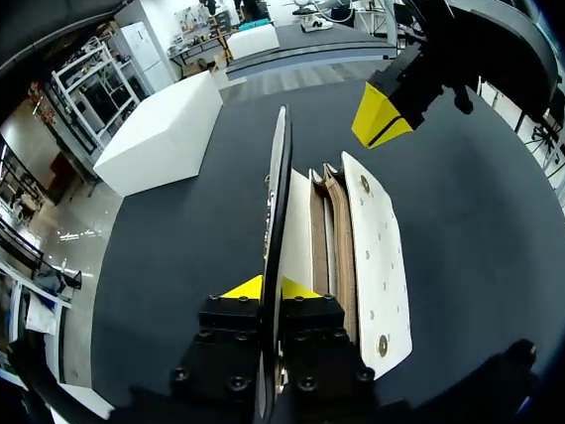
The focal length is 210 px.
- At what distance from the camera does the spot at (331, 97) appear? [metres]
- It's roughly 0.543 m from the lens.
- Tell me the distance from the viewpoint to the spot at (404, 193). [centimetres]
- Roughly 32.8 cm.
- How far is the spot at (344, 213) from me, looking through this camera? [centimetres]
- That's 14.9 cm.
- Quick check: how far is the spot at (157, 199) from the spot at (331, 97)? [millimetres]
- Around 563 mm.
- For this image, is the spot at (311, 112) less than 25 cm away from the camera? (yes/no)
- no
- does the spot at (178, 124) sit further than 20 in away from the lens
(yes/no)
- no
